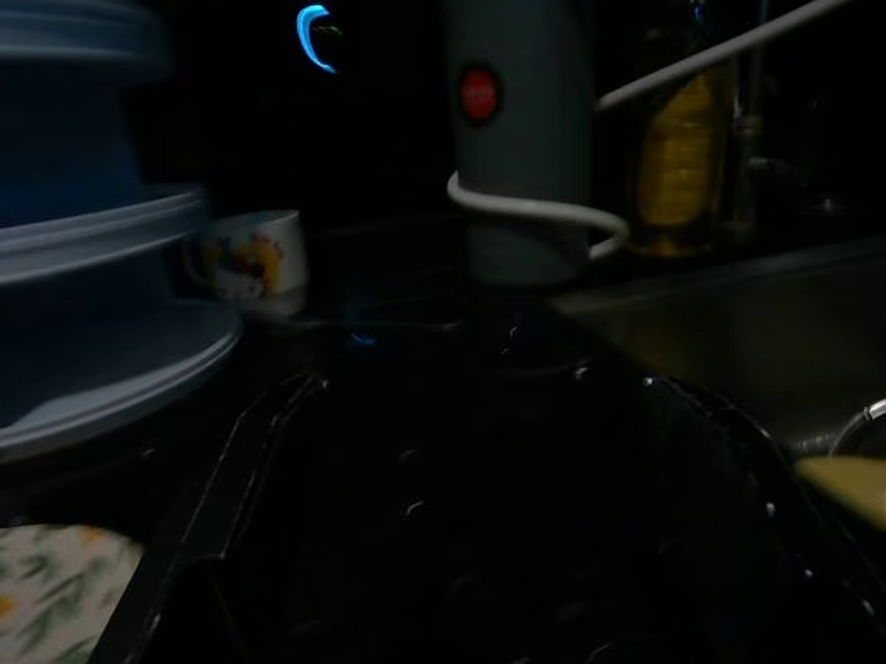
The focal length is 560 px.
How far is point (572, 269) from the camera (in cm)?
46.7
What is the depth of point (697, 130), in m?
0.483
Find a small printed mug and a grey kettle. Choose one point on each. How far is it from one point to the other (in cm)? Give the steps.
Small printed mug: at (256, 260), depth ~ 42.9 cm
Grey kettle: at (518, 139), depth ~ 41.8 cm
Difference across the image ~ 21.8 cm
Depth difference = 42.9 - 41.8 = 1.1 cm
Distance = sqrt(difference across the image**2 + depth difference**2) = sqrt(21.8**2 + 1.1**2) = 21.8 cm
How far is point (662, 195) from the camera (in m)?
0.506
